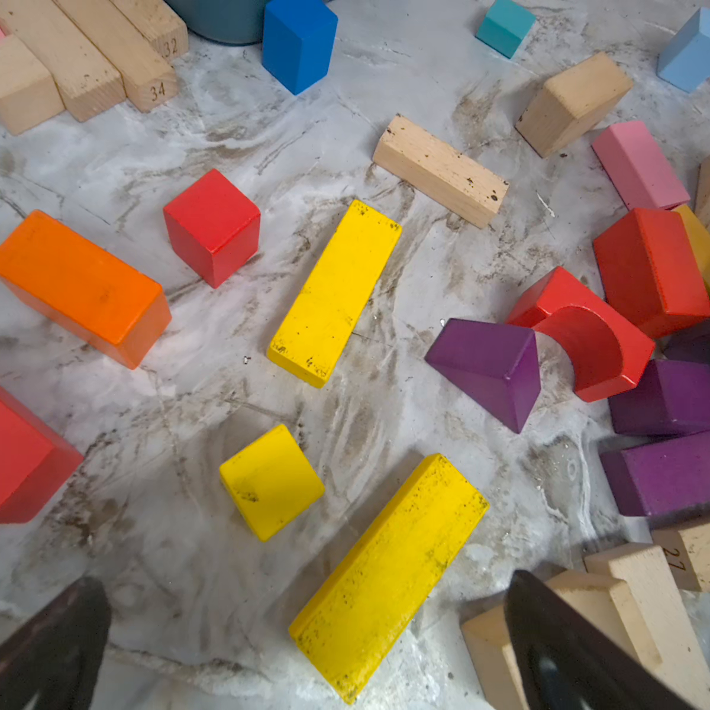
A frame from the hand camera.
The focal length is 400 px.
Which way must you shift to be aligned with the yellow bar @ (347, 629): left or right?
Right for the yellow bar @ (347, 629).
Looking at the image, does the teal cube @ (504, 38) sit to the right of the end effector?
yes
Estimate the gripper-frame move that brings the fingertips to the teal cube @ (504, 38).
Go 13.1 cm right, 15.1 cm up and 26.5 cm forward.
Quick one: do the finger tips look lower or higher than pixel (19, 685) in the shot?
The finger tips are higher in the shot.
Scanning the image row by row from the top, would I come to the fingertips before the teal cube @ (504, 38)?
No.
